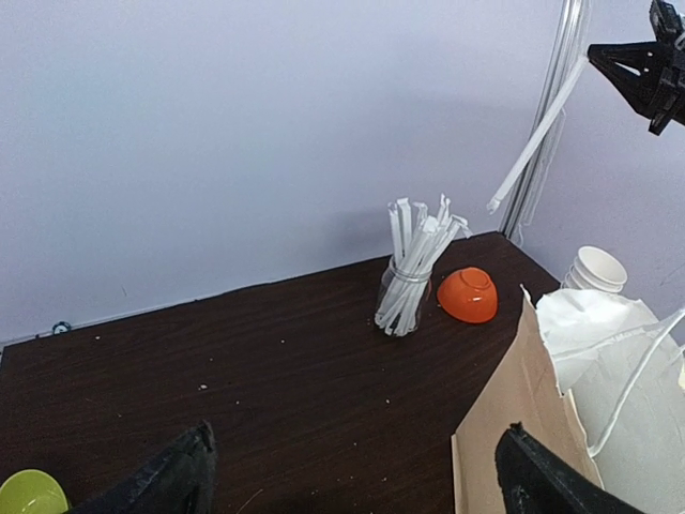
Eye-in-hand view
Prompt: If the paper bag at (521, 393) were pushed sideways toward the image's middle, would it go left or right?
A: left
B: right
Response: A

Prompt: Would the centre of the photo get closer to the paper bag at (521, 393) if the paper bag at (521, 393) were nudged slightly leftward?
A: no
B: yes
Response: B

